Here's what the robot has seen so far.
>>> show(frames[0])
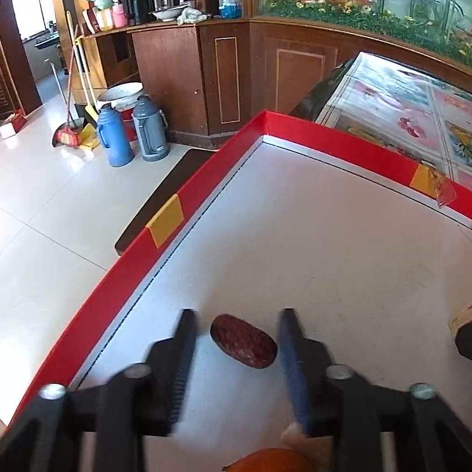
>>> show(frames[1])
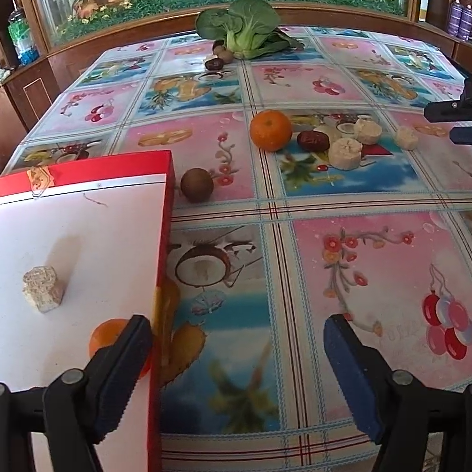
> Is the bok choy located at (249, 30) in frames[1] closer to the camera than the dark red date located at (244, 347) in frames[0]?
no
